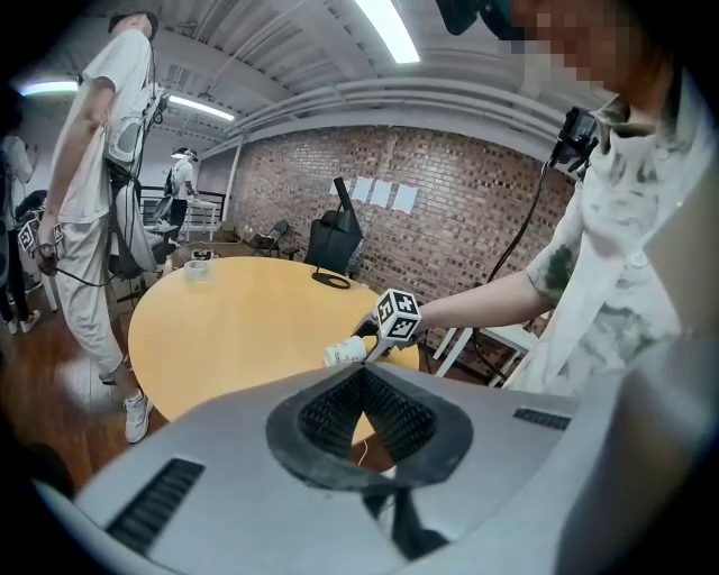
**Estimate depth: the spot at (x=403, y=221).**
1.77 m

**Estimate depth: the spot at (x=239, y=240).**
3.27 m

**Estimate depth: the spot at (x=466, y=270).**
1.55 m

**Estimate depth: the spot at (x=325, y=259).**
1.65 m

